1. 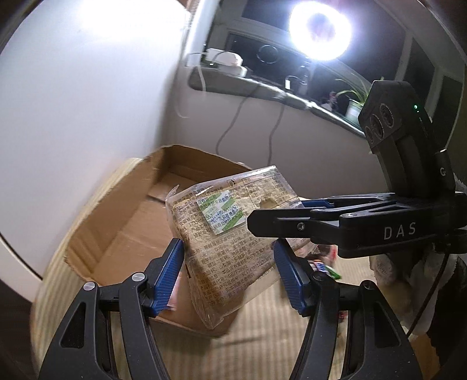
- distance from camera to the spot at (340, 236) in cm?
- 6.9 cm
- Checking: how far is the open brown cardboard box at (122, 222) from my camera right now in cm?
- 20.4 cm
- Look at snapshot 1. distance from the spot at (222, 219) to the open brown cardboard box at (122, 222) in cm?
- 16.1 cm
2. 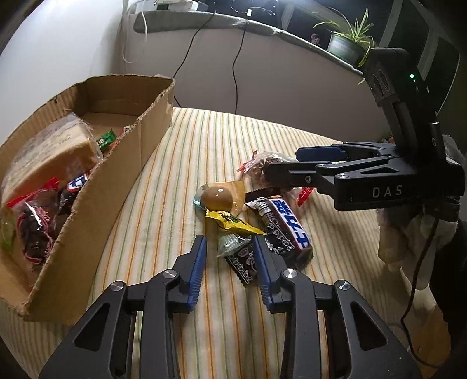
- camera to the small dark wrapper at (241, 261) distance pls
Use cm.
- 12.4 cm
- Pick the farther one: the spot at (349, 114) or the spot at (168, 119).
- the spot at (349, 114)
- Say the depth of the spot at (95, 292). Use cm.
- 8.3 cm
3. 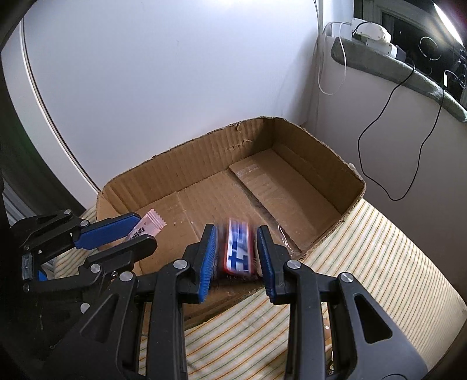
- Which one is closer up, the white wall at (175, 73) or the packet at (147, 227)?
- the packet
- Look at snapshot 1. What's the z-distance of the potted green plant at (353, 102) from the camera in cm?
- 59.6 cm
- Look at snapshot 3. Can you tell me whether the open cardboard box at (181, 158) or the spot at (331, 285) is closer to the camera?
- the spot at (331, 285)
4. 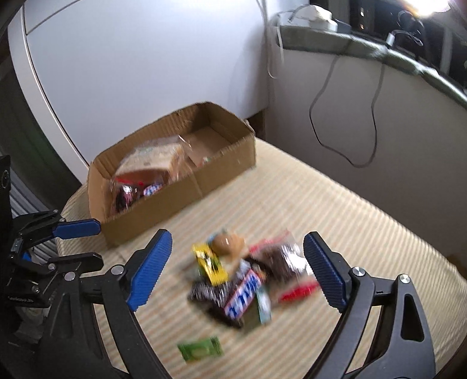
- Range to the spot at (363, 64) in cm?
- 28.2 cm
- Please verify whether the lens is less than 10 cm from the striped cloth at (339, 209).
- no
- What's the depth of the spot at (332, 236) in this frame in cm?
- 20.0 cm
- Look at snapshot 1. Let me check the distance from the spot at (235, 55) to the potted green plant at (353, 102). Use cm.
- 54.4 cm
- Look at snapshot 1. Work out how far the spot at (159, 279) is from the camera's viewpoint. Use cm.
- 7.1 cm
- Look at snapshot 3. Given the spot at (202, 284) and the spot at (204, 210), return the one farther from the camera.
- the spot at (204, 210)
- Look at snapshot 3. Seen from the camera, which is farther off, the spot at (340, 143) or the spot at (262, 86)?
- the spot at (340, 143)
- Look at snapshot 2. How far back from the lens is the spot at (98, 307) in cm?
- 4.8 cm
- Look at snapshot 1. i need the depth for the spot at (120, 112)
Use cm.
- 27.5 cm
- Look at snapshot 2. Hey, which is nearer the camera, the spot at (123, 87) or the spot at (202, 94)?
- the spot at (123, 87)
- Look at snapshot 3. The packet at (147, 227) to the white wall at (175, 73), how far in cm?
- 22.3 cm
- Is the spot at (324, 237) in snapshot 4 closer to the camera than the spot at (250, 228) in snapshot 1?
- no
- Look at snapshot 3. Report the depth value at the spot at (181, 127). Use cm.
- 29.0 cm
